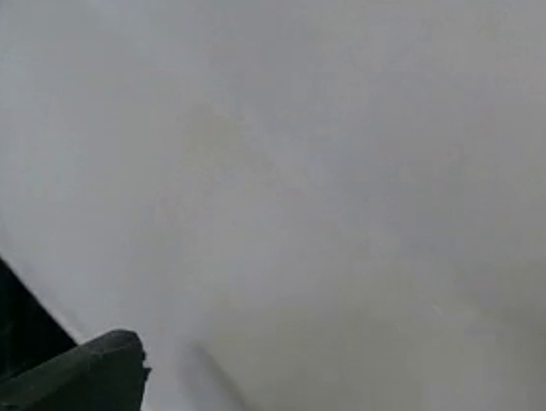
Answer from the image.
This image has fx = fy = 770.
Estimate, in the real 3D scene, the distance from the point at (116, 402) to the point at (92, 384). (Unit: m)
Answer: 0.012
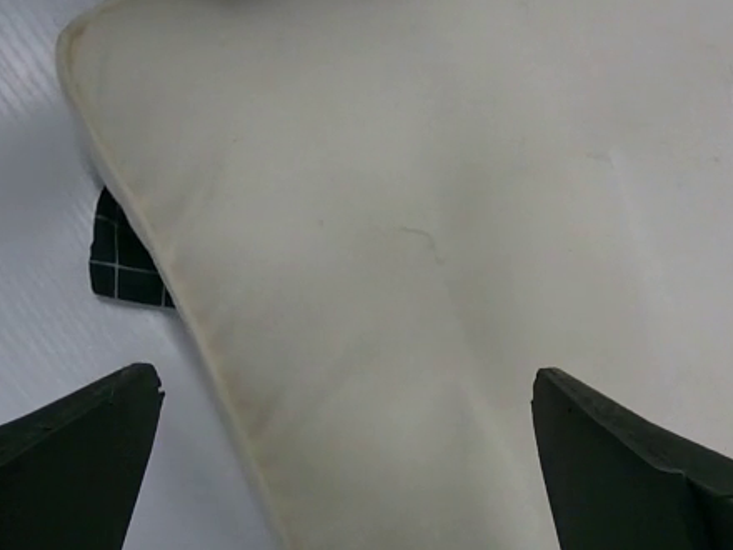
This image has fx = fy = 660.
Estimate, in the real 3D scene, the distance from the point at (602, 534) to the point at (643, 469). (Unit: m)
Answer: 0.021
